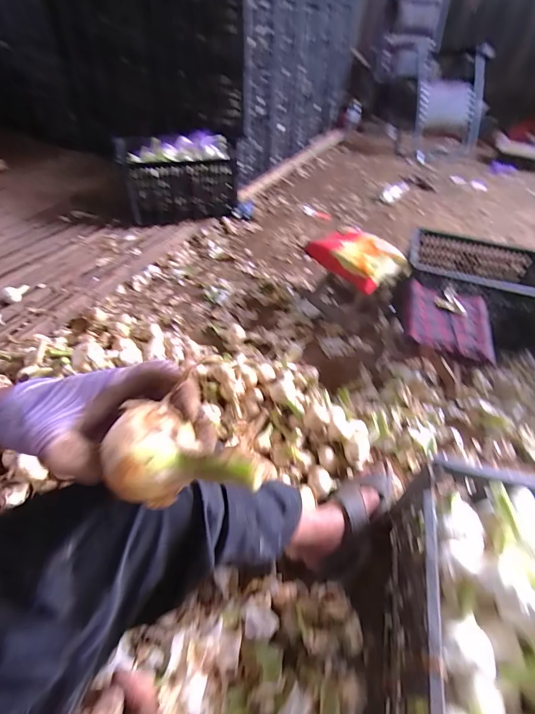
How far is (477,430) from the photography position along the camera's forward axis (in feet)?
3.020

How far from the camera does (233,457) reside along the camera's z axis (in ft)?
0.754

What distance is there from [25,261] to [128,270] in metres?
0.315

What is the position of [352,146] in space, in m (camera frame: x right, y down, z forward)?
(0.553, -1.360, 2.258)

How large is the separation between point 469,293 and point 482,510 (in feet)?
2.299

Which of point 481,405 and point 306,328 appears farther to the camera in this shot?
point 306,328

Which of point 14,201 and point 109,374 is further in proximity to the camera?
point 14,201

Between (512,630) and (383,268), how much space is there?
842 millimetres

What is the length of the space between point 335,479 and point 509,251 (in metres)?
1.018

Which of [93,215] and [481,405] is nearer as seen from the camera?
[481,405]

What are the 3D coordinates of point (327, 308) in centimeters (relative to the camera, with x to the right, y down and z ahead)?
(20.9, -17.0, 121.4)

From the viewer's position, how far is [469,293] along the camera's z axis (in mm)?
1040

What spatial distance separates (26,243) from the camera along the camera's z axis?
46.30 inches

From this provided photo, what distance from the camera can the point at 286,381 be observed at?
2.879ft

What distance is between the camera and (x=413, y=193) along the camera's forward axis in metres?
1.998

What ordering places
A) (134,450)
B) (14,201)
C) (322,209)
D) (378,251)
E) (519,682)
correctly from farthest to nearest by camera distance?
1. (322,209)
2. (14,201)
3. (378,251)
4. (519,682)
5. (134,450)

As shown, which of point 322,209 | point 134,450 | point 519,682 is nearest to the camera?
point 134,450

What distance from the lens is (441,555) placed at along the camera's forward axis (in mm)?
465

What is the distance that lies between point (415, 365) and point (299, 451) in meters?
0.483

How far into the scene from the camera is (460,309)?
0.979 m

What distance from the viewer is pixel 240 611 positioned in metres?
0.595

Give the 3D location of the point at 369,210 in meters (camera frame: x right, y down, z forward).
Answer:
(0.573, -0.820, 1.956)

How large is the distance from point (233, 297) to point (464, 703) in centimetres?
109.4
